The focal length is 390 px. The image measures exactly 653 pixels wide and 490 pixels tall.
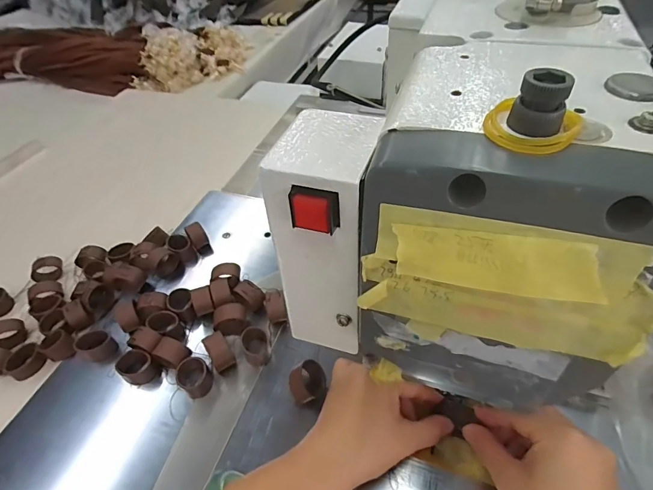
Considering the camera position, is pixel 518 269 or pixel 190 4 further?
pixel 190 4

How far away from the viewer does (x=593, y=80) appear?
0.16 meters

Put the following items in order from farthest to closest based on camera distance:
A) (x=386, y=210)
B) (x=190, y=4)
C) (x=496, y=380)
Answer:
(x=190, y=4) > (x=496, y=380) > (x=386, y=210)

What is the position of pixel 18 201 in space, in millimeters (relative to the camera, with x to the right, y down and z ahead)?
(-533, -76, 679)

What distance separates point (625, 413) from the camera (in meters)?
0.29

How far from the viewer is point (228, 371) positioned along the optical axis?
357 millimetres

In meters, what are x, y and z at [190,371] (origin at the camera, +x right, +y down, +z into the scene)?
(-0.121, 0.113, 0.349)

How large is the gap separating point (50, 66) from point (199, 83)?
14.67 inches

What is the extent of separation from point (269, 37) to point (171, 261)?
3.367 ft

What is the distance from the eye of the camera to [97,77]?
991mm

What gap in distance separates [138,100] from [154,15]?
640mm

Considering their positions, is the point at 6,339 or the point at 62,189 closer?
the point at 6,339

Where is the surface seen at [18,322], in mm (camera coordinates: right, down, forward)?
(-319, 80, 406)

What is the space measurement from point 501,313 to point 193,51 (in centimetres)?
108.4

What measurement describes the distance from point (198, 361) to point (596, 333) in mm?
308

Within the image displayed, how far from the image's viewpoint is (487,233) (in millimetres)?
139

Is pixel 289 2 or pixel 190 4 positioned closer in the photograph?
pixel 190 4

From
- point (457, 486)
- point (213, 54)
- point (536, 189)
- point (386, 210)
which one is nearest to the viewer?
point (536, 189)

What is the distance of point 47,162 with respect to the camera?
2.301 feet

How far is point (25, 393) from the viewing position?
0.36m

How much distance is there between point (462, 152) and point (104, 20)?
65.71 inches

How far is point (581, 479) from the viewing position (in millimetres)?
224

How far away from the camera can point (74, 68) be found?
3.276 ft
